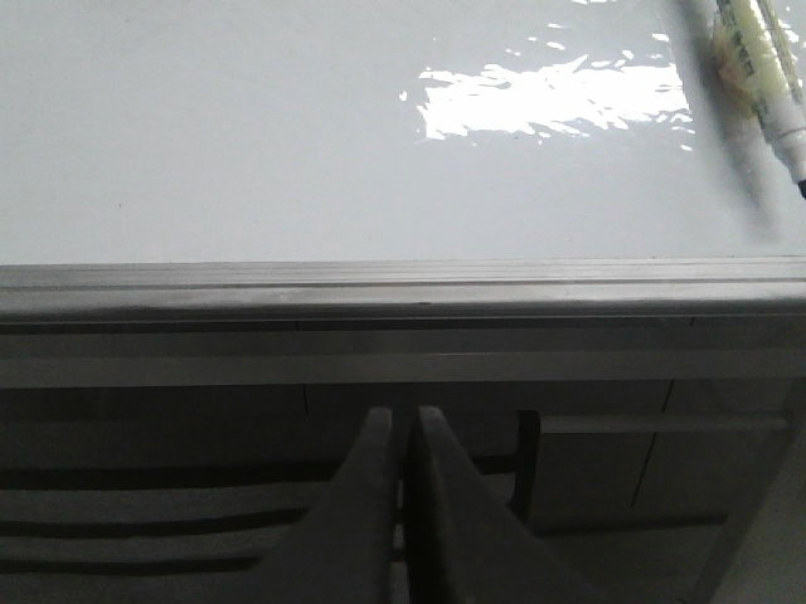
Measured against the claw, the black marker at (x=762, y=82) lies right.
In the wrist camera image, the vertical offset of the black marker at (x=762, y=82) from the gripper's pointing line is 0.058 metres up.
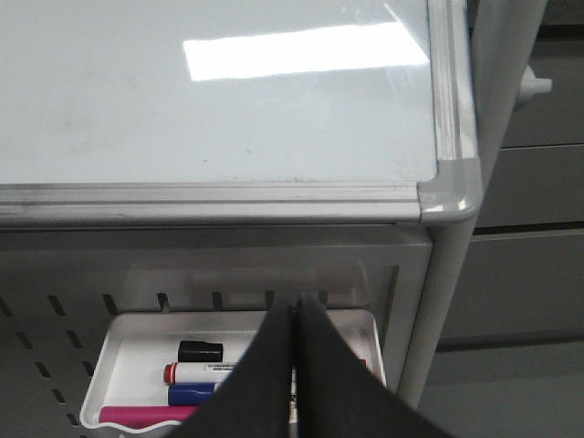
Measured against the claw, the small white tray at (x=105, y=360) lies left.
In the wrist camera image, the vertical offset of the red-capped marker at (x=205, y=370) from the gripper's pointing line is 0.153 metres down.
